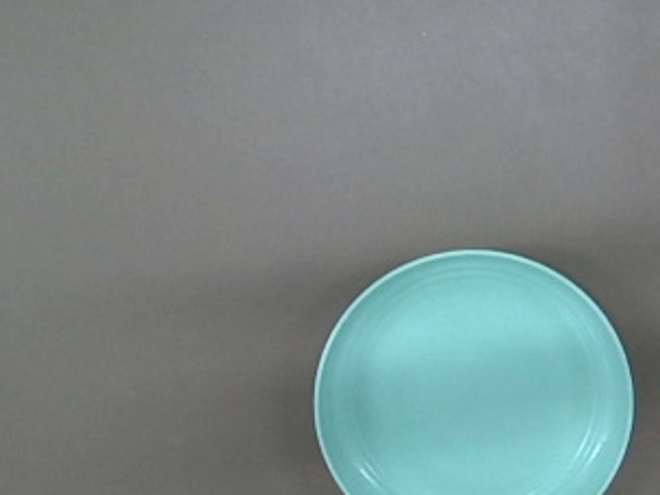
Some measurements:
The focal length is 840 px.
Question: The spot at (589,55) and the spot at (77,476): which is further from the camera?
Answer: the spot at (77,476)

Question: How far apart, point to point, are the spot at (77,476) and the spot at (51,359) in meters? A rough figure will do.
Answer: ~0.08 m

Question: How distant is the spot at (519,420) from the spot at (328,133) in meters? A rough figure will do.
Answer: ~0.22 m

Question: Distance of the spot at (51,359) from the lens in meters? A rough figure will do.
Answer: ~0.58 m

